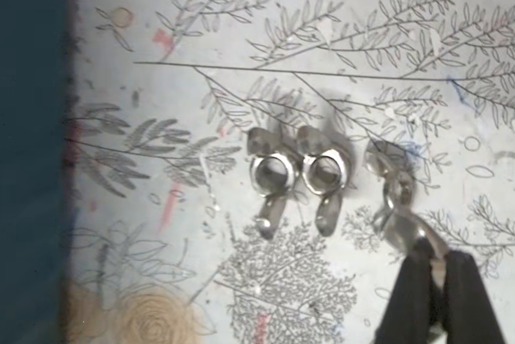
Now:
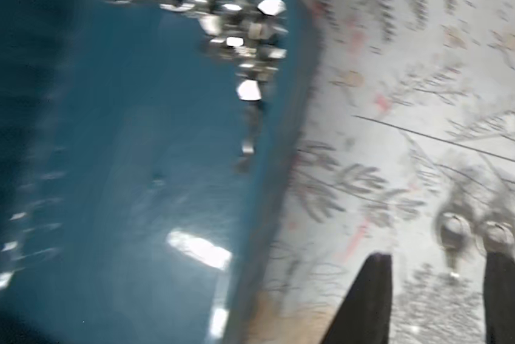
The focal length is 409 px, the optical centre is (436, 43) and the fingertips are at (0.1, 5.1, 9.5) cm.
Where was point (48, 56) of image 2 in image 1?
out of view
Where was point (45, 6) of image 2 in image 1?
out of view
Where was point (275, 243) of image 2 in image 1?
[77, 230]
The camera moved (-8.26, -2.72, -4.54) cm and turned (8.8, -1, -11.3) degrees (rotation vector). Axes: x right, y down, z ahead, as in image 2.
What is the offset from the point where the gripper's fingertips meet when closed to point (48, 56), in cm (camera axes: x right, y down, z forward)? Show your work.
In image 1: out of view, so can't triangulate
Depth by eye: about 21.7 cm
Right of the camera = (x - centre x) * depth / focal length = (48 - 436) * 21.7 / 409 = -20.6 cm
Down from the camera = (y - centre y) * depth / focal length = (56 - 43) * 21.7 / 409 = 0.7 cm
Offset = (right, down, depth) - fingertips = (-20.6, 0.7, 21.7) - (0.1, 5.1, 9.5) = (-20.7, -4.4, 12.2) cm
Is that point where the fingertips would close? no
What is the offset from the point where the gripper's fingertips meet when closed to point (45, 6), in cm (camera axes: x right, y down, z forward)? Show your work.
In image 1: out of view, so can't triangulate
Depth by eye: about 21.1 cm
Right of the camera = (x - centre x) * depth / focal length = (45 - 436) * 21.1 / 409 = -20.2 cm
Down from the camera = (y - centre y) * depth / focal length = (6 - 43) * 21.1 / 409 = -1.9 cm
Offset = (right, down, depth) - fingertips = (-20.2, -1.9, 21.1) - (0.1, 5.1, 9.5) = (-20.3, -7.0, 11.6) cm
Is that point where the fingertips would close? no
